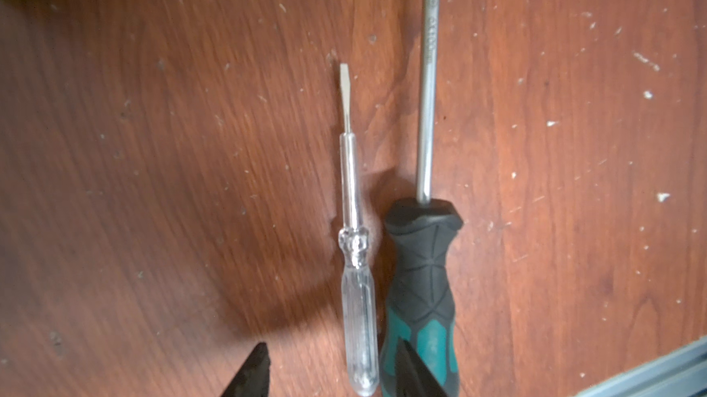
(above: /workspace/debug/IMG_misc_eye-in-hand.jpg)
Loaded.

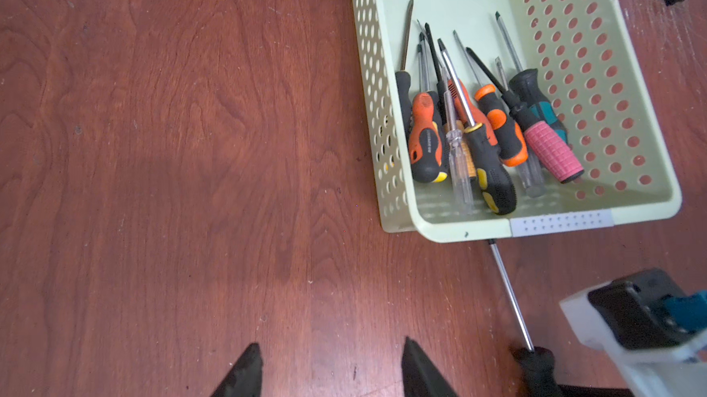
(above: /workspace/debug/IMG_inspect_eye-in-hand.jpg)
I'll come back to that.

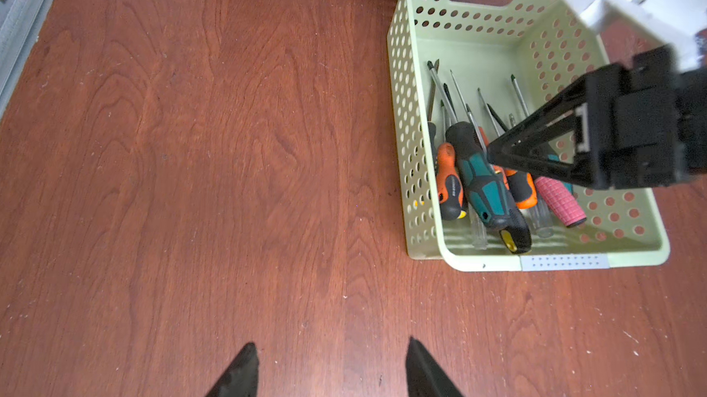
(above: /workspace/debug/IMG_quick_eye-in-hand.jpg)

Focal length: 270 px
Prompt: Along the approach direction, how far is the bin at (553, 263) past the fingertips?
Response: 10.4 centimeters forward.

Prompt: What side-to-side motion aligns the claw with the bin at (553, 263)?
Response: Roughly 17.2 centimeters to the right for the bin at (553, 263).

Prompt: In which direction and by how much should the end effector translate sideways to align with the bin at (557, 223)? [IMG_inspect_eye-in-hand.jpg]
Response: It comes to 14.5 centimeters to the right.

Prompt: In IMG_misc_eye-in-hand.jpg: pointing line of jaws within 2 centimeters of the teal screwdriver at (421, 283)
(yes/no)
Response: no

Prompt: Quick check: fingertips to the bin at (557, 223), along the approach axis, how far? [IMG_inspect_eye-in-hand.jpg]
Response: 8.6 centimeters in the pointing direction.

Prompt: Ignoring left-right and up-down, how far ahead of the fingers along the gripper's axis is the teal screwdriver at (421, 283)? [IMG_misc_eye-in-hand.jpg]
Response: 1.8 centimeters more.

